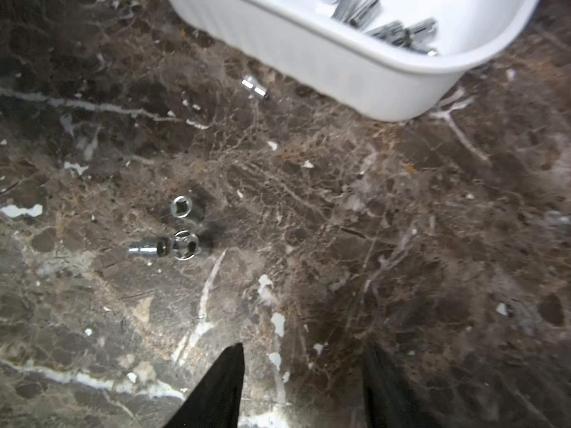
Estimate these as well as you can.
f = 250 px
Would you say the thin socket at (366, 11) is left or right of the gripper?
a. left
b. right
b.
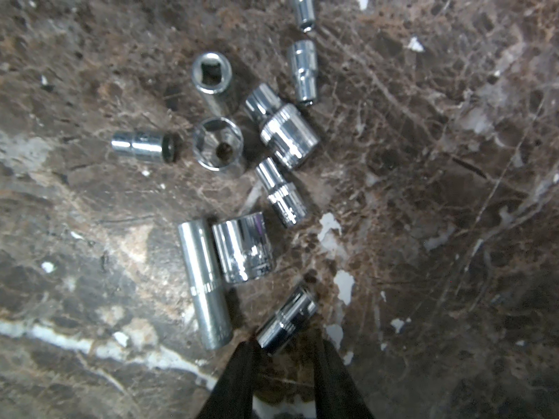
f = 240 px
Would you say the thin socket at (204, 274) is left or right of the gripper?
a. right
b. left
b.
